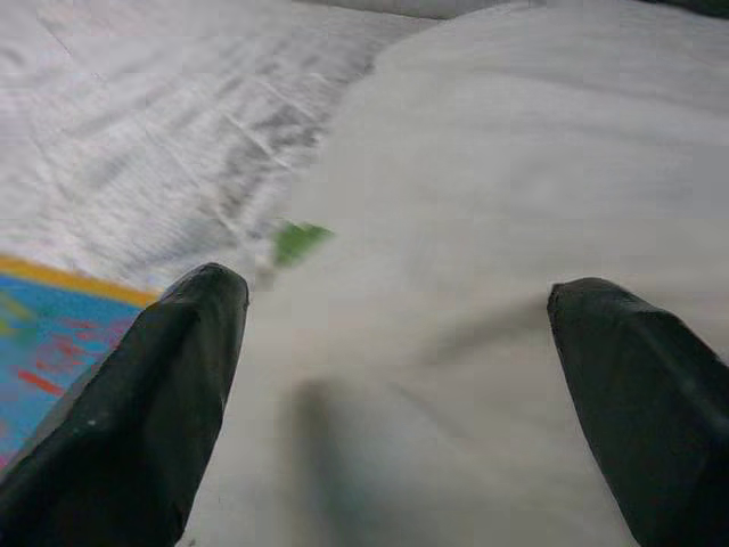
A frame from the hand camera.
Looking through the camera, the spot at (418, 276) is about 12.8 cm away.
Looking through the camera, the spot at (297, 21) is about 104.9 cm away.
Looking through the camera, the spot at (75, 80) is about 59.4 cm away.
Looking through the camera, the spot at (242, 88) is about 63.7 cm away.
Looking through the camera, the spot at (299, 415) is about 11.4 cm away.
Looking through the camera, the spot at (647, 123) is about 14.0 cm away.
